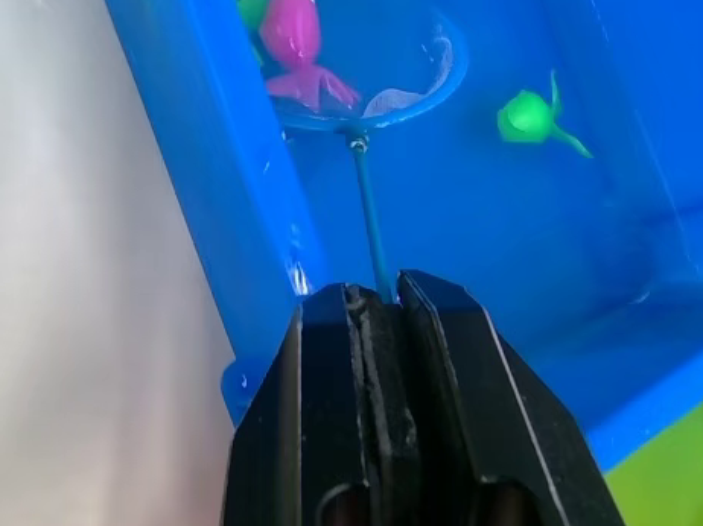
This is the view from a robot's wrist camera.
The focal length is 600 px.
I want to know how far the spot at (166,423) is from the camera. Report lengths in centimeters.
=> 16.8cm.
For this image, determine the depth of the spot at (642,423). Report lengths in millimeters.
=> 147mm.
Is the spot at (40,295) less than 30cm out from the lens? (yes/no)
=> Yes.
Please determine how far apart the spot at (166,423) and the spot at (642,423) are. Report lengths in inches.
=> 5.0in.
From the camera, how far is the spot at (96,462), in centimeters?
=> 15.7cm.
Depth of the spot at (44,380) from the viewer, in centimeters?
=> 15.4cm.
